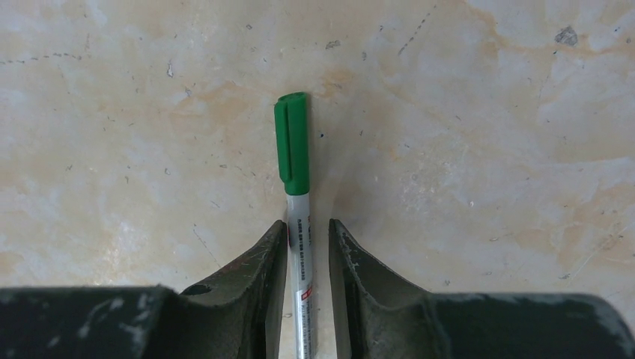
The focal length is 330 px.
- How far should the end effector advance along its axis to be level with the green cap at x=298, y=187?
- 0.8 cm
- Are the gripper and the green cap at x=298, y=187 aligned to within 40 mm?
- yes
